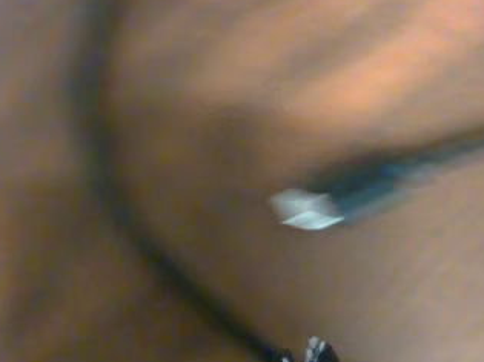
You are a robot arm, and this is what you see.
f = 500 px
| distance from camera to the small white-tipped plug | 12.1 cm |
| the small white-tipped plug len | 1.7 cm |
